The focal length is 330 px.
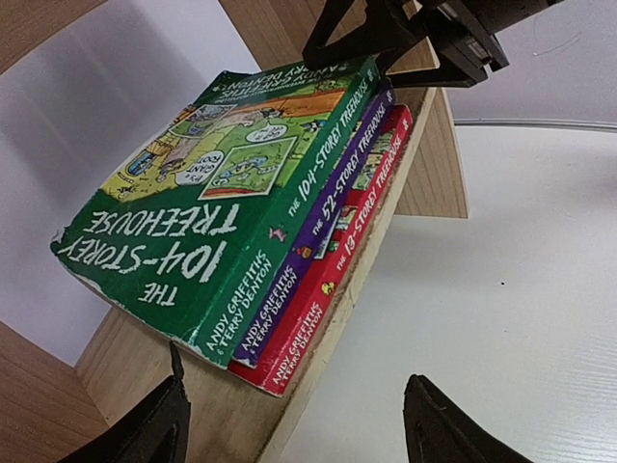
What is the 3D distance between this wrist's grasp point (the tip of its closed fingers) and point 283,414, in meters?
0.04

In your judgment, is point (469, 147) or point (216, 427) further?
point (469, 147)

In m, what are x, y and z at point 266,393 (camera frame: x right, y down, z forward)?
(-0.014, 0.069, 0.125)

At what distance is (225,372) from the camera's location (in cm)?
14.9

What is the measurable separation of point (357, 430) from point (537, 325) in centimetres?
21.4

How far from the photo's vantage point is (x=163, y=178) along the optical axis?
16.7cm

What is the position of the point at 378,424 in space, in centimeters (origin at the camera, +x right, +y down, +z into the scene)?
(7.9, 19.8, 28.1)

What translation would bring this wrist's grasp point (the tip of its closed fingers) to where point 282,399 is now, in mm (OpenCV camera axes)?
(-7, 21, 34)

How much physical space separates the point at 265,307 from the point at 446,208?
0.35m

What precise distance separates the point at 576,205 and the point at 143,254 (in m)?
0.46

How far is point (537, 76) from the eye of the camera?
41.0cm

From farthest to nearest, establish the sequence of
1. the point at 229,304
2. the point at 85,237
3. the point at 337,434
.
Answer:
the point at 337,434, the point at 85,237, the point at 229,304

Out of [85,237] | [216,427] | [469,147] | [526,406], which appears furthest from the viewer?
[469,147]

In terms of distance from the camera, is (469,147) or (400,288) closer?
(400,288)

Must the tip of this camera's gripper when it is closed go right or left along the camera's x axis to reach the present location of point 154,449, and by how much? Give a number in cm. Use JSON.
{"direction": "left", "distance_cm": 3.7}

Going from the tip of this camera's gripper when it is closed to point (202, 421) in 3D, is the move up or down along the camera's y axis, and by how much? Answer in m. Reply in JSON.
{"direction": "down", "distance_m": 0.041}

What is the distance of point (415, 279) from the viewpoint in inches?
14.88

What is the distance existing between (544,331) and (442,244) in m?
0.17

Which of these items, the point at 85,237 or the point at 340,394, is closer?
the point at 85,237

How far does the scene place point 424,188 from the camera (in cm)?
39.3

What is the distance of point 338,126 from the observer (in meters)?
0.16

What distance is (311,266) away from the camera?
5.80 inches

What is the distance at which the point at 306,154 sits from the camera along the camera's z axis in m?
0.14

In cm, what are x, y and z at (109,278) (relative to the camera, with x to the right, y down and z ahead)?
(-8.2, 2.2, 12.4)

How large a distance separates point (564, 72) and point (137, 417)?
640 mm

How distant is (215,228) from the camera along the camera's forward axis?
124 millimetres

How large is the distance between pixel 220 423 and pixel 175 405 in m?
0.06
